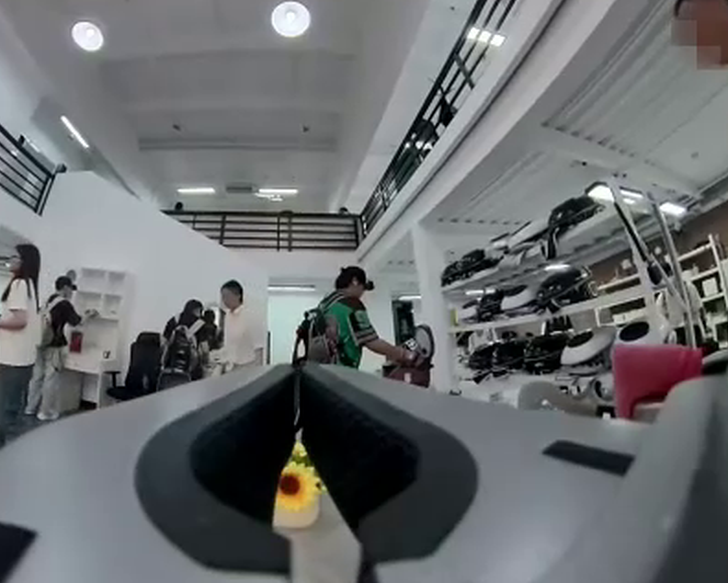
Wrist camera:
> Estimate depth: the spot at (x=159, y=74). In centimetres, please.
304 centimetres
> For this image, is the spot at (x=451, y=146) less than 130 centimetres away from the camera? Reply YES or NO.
NO
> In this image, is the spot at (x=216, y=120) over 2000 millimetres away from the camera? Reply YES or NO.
YES
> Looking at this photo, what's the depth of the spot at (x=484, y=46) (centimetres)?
200 centimetres
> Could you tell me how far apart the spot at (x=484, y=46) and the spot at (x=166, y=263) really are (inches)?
172 inches
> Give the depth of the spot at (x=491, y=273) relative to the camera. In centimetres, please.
229 centimetres
